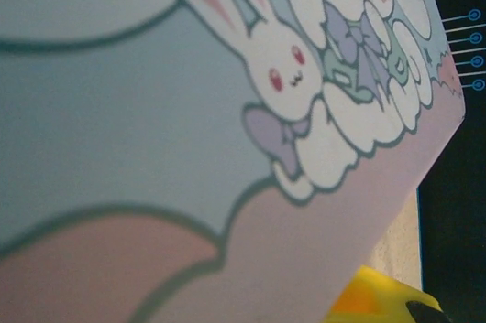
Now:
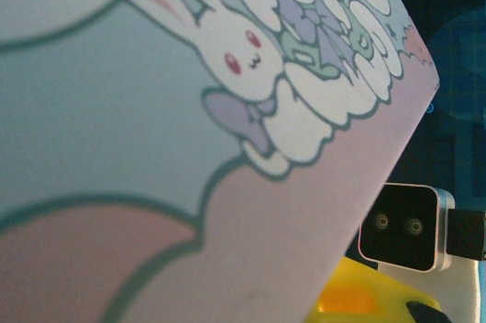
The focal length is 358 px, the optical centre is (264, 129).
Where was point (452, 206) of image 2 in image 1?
out of view
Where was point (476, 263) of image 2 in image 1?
out of view
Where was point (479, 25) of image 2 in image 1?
out of view
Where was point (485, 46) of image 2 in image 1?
out of view
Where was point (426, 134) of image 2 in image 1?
out of view
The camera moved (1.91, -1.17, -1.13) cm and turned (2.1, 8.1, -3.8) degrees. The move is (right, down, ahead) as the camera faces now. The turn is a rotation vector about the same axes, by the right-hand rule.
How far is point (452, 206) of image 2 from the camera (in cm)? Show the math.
In image 1: out of view, so can't triangulate
Depth ≈ 17.9 cm
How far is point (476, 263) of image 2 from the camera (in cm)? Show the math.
In image 1: out of view, so can't triangulate
Depth ≈ 17.0 cm
